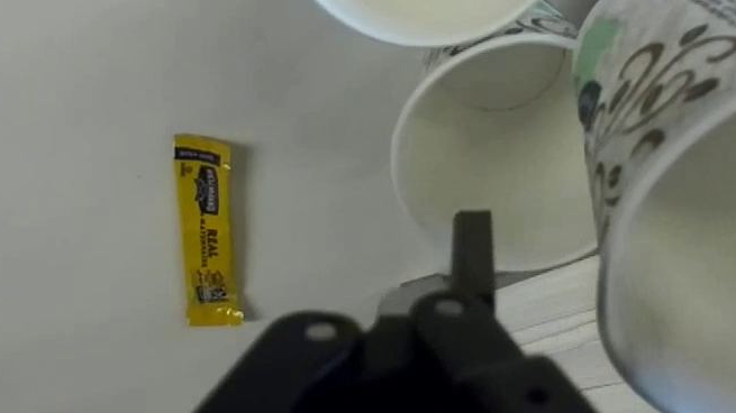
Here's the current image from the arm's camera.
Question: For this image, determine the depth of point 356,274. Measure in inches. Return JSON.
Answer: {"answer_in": 16.9}

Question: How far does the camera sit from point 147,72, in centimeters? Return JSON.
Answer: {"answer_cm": 37.5}

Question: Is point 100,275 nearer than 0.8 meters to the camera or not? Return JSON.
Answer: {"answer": true}

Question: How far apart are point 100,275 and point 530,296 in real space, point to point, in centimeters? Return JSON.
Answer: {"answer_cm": 21.4}

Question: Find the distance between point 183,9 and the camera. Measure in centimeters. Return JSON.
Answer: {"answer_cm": 35.8}

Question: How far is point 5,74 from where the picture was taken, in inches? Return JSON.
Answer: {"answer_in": 14.9}

